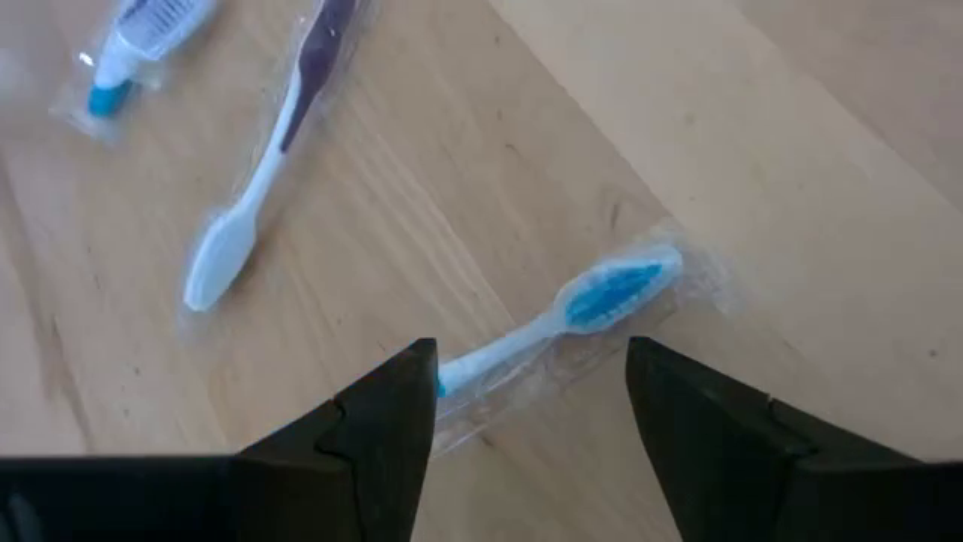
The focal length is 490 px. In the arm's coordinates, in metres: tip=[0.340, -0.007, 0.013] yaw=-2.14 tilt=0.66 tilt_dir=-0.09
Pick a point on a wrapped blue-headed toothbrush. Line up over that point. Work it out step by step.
Wrapped blue-headed toothbrush: at (580, 319)
Where the gripper would land: (545, 358)
Error right in the image ≈ 0.009 m
Error up in the image ≈ 0.010 m
Image right, in the arm's axes = (cos(yaw), sin(yaw)) = (cos(-2.14), sin(-2.14)) = (-0.539, -0.842)
Image up, in the arm's axes = (-sin(yaw), cos(yaw)) = (0.842, -0.539)
Move = error right × image right + error up × image up = 0.009 × (-0.539, -0.842) + 0.010 × (0.842, -0.539) = (0.004, -0.013) m
Target = tip + move = (0.340, -0.007) + (0.004, -0.013) = (0.344, -0.020) m
Length of the move = √(0.004² + (-0.013)²) = 0.014 m
Lined up before moving (within 0.02 m)? 0.014 < 0.02, so yes
